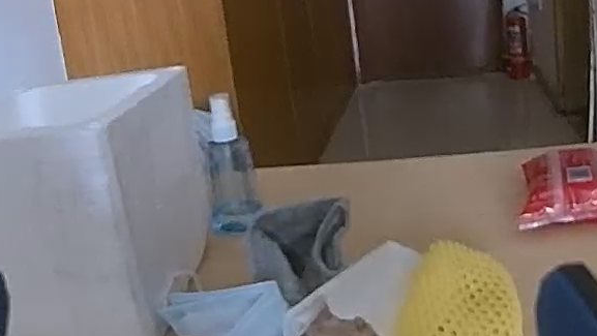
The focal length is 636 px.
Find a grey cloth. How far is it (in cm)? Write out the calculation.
Pixel: (301, 232)
Edge pixels: (245, 251), (342, 251)
Size in pixels = 342 − 245 = 97 px
Physical size ≈ 6.6 cm
Distance = focal length × physical size / size in pixels = 636 × 6.6 / 97 = 43.3 cm
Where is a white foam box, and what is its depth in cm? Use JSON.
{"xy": [62, 207], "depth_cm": 37.4}
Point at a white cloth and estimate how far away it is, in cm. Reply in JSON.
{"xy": [351, 300], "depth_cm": 34.9}
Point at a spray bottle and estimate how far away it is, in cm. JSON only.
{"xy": [228, 161], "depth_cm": 56.1}
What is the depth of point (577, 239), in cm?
44.4
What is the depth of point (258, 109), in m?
2.143
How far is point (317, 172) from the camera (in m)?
0.689
